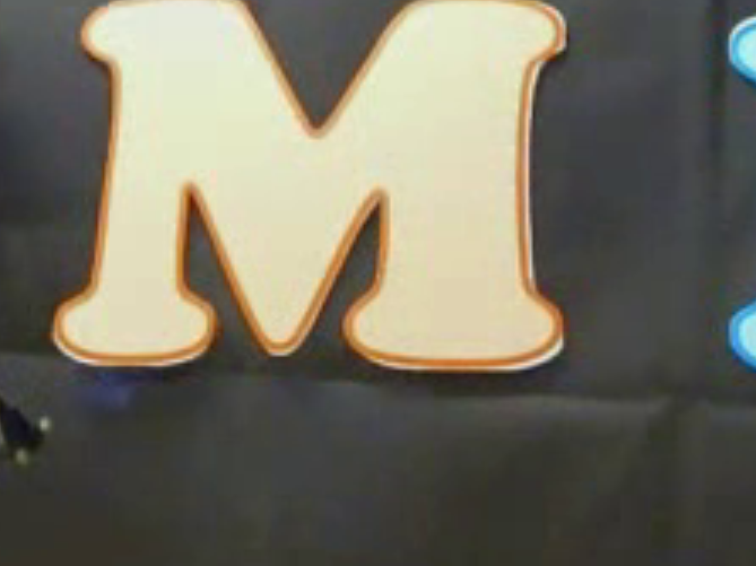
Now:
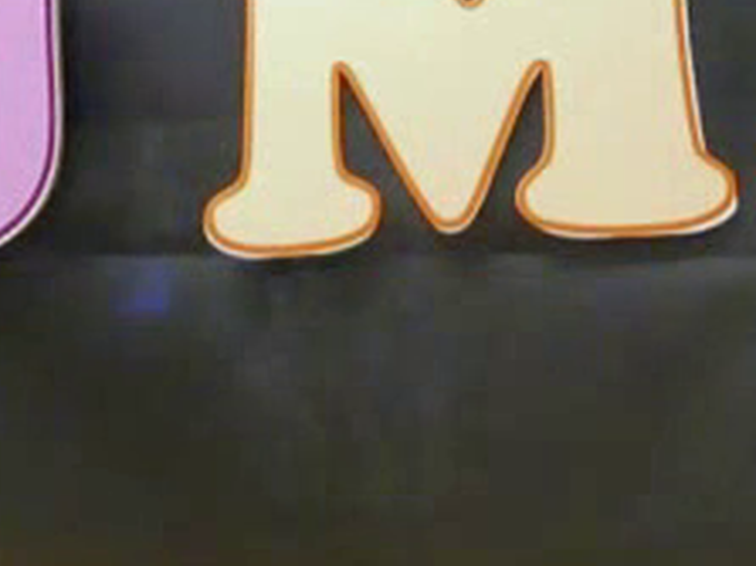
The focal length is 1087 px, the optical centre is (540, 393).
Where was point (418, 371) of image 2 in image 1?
[248, 484]
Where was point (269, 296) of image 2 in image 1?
[112, 400]
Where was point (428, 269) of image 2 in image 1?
[260, 387]
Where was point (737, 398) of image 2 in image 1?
[548, 533]
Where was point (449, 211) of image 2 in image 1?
[279, 335]
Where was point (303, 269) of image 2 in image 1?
[143, 378]
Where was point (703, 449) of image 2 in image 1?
out of view
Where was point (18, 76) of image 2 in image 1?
out of view
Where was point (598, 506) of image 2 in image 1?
out of view
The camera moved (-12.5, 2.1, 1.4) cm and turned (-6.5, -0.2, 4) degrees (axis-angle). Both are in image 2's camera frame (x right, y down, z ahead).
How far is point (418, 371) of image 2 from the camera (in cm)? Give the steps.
Same point in image 1: (248, 484)
Lens distortion: too large to triangulate
Depth: about 74.2 cm
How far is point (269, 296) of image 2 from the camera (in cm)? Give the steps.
Same point in image 1: (112, 400)
Lens distortion: too large to triangulate
Depth: about 72.8 cm
